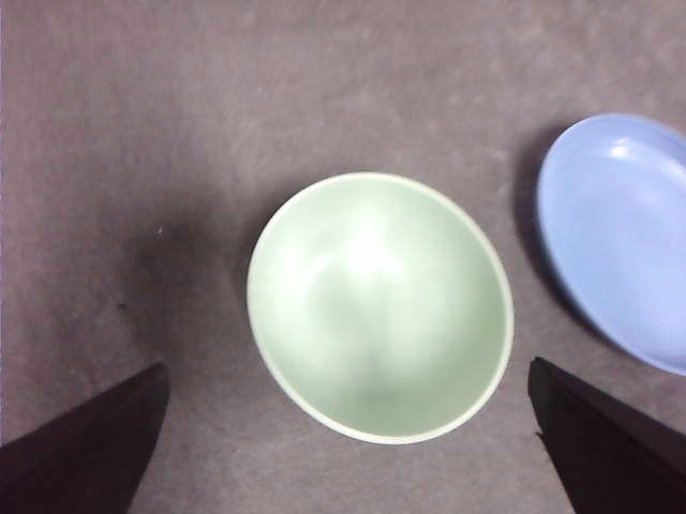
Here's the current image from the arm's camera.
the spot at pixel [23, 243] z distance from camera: 26cm.
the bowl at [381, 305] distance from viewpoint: 29cm.
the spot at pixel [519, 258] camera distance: 34cm.
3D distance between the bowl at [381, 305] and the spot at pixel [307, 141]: 12cm.
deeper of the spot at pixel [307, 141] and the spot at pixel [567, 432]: The spot at pixel [307, 141].
